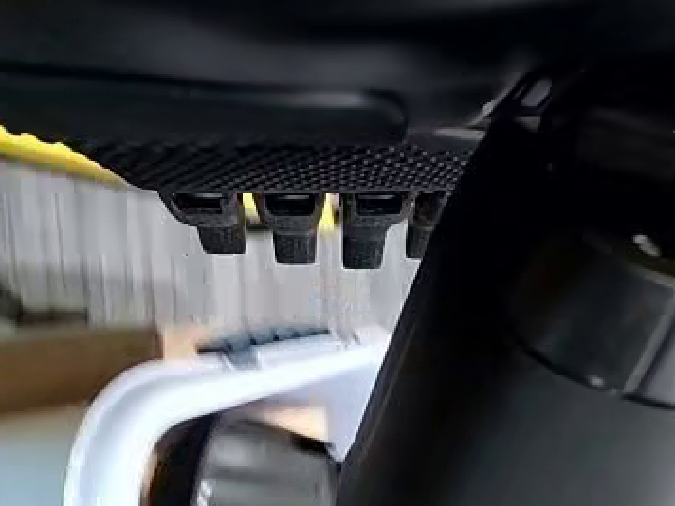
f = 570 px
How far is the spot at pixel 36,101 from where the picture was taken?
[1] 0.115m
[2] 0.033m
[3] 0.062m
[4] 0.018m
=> 3
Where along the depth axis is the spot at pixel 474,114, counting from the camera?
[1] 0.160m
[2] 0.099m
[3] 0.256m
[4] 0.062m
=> 4
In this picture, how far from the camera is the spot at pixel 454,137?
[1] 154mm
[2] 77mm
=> 2
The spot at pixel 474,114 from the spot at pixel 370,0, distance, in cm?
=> 1.8cm.
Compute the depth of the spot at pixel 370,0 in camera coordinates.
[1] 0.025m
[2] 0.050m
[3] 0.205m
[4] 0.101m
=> 2
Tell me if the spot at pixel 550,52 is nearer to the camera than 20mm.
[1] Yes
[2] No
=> 2
